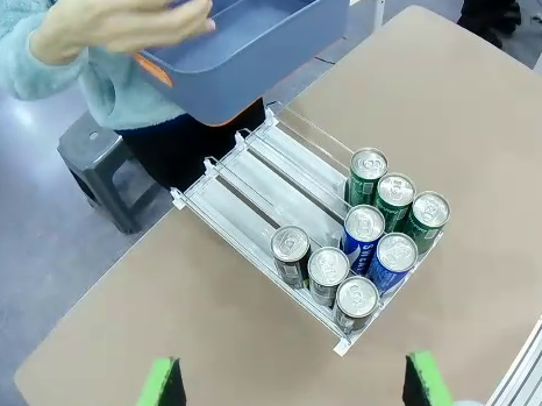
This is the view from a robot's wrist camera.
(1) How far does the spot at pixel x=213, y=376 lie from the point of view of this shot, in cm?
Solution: Roughly 57.7 cm.
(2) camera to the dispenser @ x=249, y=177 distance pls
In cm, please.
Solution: Approximately 72.1 cm.
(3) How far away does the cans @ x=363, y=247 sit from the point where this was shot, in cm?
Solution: Close to 51.7 cm.
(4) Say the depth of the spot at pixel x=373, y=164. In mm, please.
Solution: Looks like 554 mm.
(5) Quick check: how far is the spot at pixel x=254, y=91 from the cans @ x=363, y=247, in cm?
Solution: Close to 24.3 cm.
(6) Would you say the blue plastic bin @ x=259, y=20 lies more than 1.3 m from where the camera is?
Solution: nope
